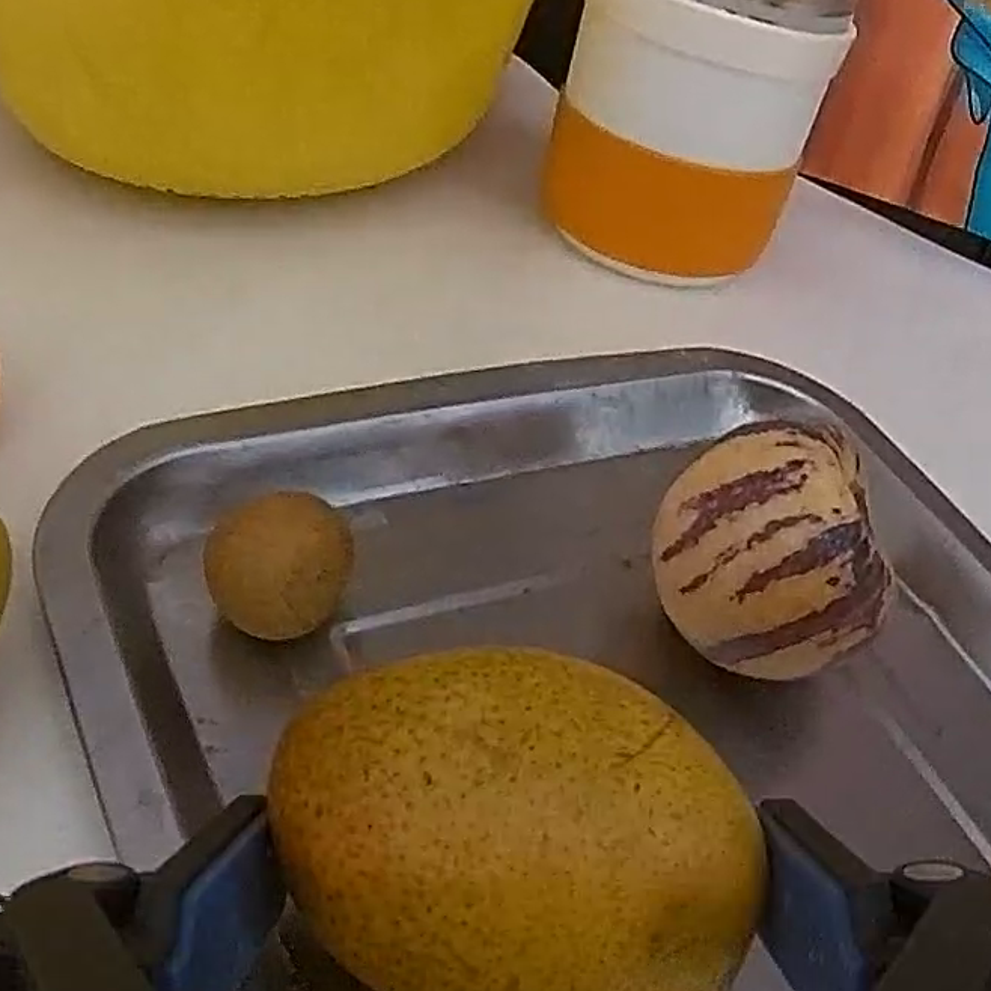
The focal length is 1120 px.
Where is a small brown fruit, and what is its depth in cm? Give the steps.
Position in the image: (280, 564)
Opposite edges: (201, 567), (354, 567)
Size in pixels = 354 − 201 = 153 px
Physical size ≈ 2.8 cm
Distance = focal length × physical size ÷ size in pixels = 1120 × 2.8 ÷ 153 = 20.5 cm
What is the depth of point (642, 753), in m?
0.128
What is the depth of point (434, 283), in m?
0.312
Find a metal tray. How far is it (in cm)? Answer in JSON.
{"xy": [505, 408], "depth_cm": 25.4}
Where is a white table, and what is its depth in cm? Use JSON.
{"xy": [957, 348], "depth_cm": 36.1}
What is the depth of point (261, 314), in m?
0.283
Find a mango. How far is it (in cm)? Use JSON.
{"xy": [517, 845], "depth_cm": 11.9}
